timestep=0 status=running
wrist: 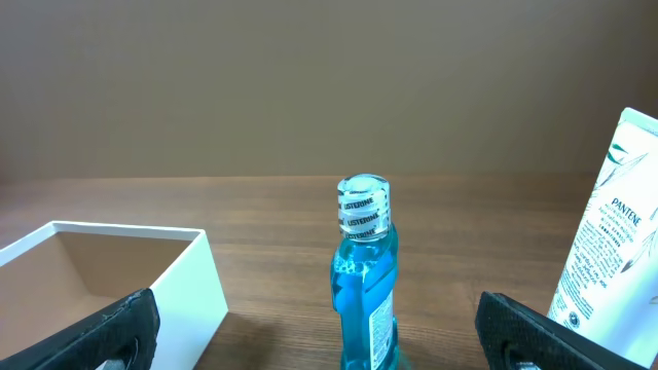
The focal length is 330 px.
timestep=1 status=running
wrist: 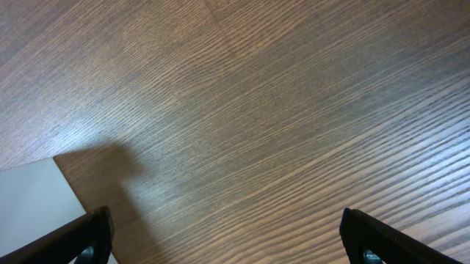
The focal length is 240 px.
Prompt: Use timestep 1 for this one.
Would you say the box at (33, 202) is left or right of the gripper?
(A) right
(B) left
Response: B

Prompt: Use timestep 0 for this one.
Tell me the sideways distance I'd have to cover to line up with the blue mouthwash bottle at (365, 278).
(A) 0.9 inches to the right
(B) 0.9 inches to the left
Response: A

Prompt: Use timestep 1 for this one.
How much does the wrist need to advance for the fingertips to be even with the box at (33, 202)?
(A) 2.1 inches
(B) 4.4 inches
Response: B

